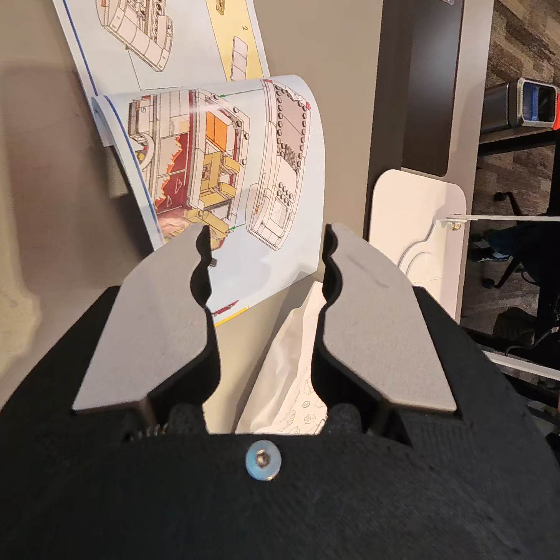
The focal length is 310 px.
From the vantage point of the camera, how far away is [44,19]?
14.8cm

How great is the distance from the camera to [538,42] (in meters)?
2.148

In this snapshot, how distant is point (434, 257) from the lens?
0.353 metres

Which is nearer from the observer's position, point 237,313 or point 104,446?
point 104,446

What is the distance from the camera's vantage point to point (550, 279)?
126.8cm

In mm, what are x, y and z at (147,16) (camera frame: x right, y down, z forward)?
(-81, -161, 169)

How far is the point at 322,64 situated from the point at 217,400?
28.7cm

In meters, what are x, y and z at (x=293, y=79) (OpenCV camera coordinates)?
(0.009, -0.133, 0.191)

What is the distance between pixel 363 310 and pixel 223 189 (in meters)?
0.122

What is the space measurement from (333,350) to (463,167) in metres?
0.400

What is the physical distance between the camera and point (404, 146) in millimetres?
313

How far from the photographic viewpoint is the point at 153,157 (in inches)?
5.85

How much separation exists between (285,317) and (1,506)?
0.226m

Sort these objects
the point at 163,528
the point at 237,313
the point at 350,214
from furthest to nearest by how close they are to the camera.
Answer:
the point at 350,214, the point at 237,313, the point at 163,528

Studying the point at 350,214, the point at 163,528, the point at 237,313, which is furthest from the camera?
the point at 350,214

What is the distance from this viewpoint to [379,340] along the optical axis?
0.078 meters

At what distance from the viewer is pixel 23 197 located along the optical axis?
16.1cm

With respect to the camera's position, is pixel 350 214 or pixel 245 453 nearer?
pixel 245 453

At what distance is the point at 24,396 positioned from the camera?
0.064 m

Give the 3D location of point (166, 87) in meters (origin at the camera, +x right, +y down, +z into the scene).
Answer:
(-0.072, -0.123, 0.182)

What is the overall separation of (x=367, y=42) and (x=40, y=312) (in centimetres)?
33.4

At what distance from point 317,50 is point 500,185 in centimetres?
247.9
